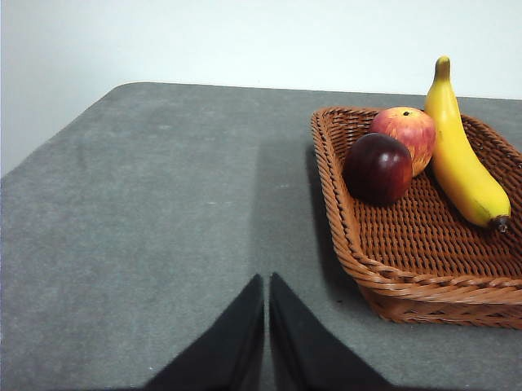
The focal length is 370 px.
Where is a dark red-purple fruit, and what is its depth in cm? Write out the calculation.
Pixel: (378, 171)
Edge pixels: (345, 159), (411, 179)
Size in the image = √((411 − 345)² + (179 − 159)²) = 69 px
True size ≈ 6.2 cm
Distance from the camera = focal length × true size / size in the image = 370 × 6.2 / 69 = 33.2 cm
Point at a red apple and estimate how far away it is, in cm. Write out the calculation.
Pixel: (406, 124)
Edge pixels: (386, 109), (431, 156)
Size in the image = √((431 − 386)² + (156 − 109)²) = 65 px
True size ≈ 6.5 cm
Distance from the camera = focal length × true size / size in the image = 370 × 6.5 / 65 = 37.0 cm
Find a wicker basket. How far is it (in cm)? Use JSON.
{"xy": [422, 265], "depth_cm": 29.1}
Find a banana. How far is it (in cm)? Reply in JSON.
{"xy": [465, 179], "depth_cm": 33.8}
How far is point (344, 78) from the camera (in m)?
0.683
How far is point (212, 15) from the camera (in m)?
0.626
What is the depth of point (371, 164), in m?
0.330
